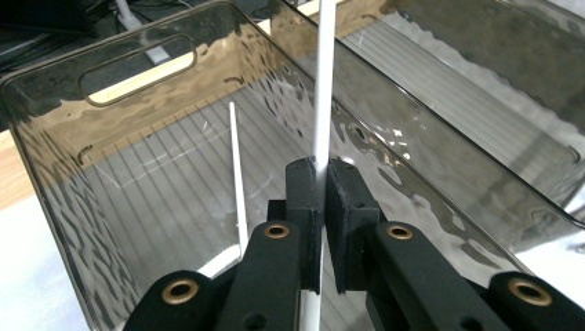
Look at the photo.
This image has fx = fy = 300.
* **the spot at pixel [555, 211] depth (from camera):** 5.8 in
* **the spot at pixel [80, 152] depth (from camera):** 9.2 in
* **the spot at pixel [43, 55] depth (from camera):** 51.2 in
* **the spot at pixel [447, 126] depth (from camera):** 6.7 in
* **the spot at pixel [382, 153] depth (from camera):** 6.7 in
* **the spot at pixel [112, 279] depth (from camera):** 6.0 in
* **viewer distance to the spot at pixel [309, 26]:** 8.7 in
